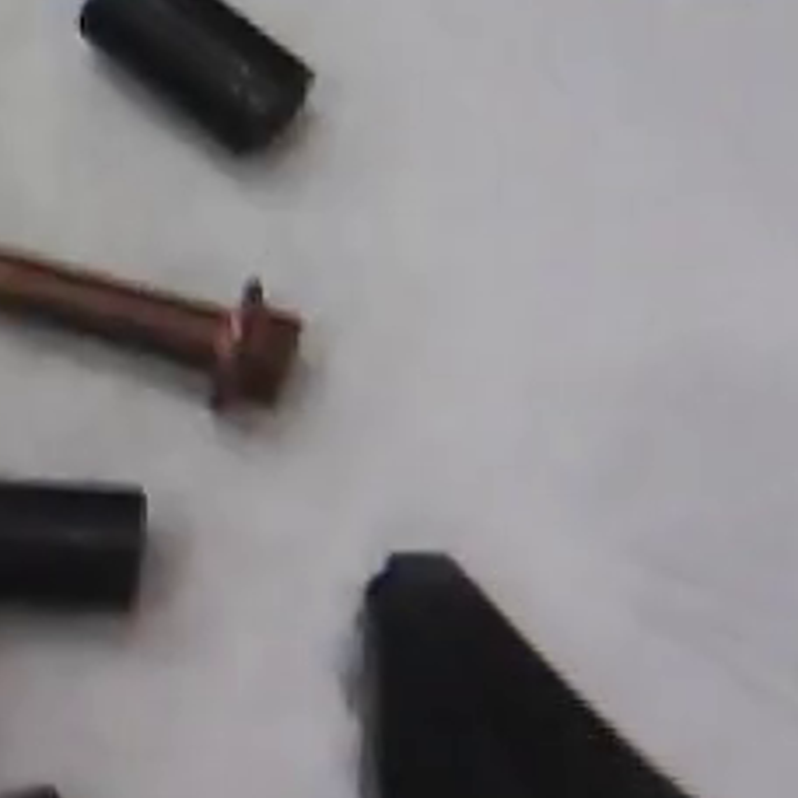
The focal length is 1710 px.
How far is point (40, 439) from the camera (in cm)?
23.6
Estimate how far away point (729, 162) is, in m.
0.261
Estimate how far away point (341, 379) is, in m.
0.243
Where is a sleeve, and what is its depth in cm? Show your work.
Position in the image: (19, 540)
Endpoints: (13, 603), (18, 480)
Apparent span = √((18 − 13)² + (603 − 480)²) = 123 px
Physical span ≈ 1.5 cm
Depth = focal length × physical span / apparent span = 1710 × 1.5 / 123 = 20.9 cm
